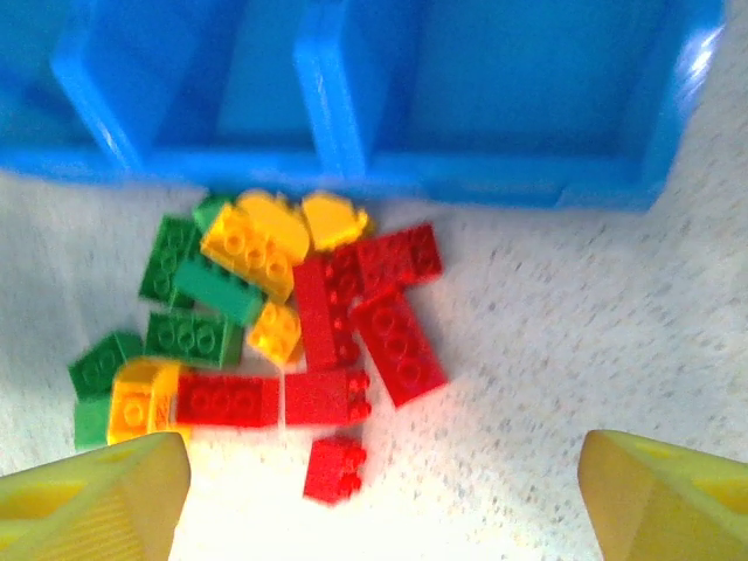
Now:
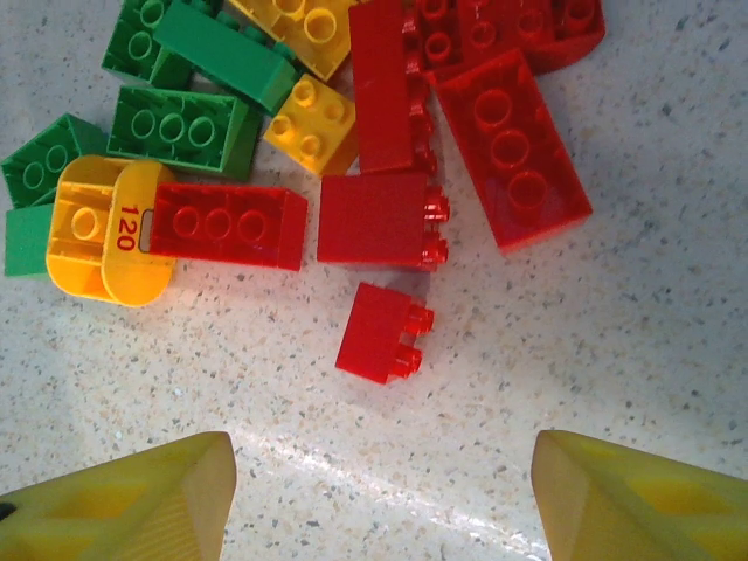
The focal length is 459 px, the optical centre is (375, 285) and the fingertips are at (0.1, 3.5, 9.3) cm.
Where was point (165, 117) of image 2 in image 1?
[181, 332]
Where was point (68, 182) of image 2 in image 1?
[120, 384]
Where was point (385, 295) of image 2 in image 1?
[329, 446]
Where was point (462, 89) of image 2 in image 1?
[363, 311]
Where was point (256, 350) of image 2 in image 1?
[253, 484]
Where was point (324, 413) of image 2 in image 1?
[301, 526]
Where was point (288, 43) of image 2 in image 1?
[256, 284]
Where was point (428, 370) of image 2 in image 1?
[368, 489]
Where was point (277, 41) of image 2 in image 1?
[249, 284]
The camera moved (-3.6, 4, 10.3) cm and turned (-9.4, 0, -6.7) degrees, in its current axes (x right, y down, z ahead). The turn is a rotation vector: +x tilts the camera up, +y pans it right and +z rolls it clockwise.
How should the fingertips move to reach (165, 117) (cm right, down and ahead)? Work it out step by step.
In image 1: (181, 332)
Lens distortion: small
Without the rotation = (181, 332) rotated by (9.4, 0, 6.7) degrees = (181, 234)
Shift in y = 234 - 117 = 117 px
Pixels from centre = 234 - 285 = -51 px
Depth = (focal length · move down - pixels from centre · move ahead) / shift = (459 · 4 - (-51) · 10.3) / 117 = (1836 - (-525.3)) / 117 = 2361.3 / 117 = 20.2 cm
Right of the camera ≈ -9.4 cm
Down from the camera ≈ -7.5 cm
From the fingertips = (right, down, depth) - fingertips = (-9.4, -7.5, 20.2) - (0.1, 3.5, 9.3) = (-9.5, -11.0, 10.9) cm
Would the fingertips close on that exact spot? no
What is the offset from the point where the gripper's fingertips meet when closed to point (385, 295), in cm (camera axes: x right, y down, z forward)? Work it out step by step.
In image 1: (329, 446)
Lens distortion: small
Without the rotation = (329, 446) rotated by (9.4, 0, 6.7) degrees = (317, 359)
Shift in x = 317 - 385 = -68 px
Pixels from centre = 317 - 375 = -58 px
Depth = (focal length · move right - pixels from centre · move ahead) / shift = (459 · (-3.6) - (-58) · 10.3) / (-68) = (-1652.4 - (-597.4)) / (-68) = -1055 / (-68) = 15.5 cm
Right of the camera = (x - centre x) · depth / focal length = (385 - 375) · 15.5 / 459 = 0.3 cm
Down from the camera = (y - centre y) · depth / focal length = (295 - 285) · 15.5 / 459 = 0.3 cm
From the fingertips = (right, down, depth) - fingertips = (0.3, 0.3, 15.5) - (0.1, 3.5, 9.3) = (0.2, -3.2, 6.2) cm
Would the fingertips close on that exact spot? no
